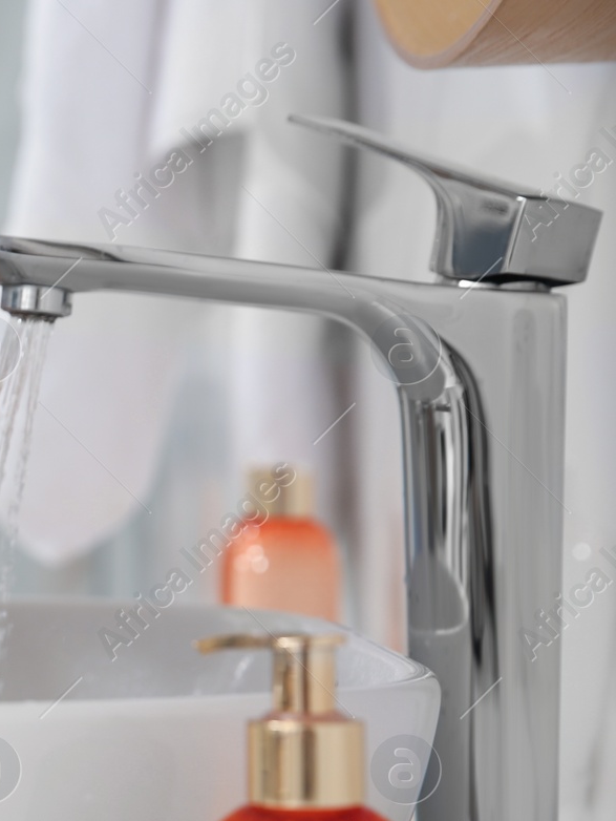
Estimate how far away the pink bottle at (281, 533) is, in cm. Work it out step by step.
Edge pixels: (281, 464), (281, 610)
True span ≈ 7.0 cm
Span in the image = 610 - 464 = 146 px
Focal length ≈ 4630 px
Depth = focal length · true span / span in the image = 4630 · 7.0 / 146 = 222.0 cm
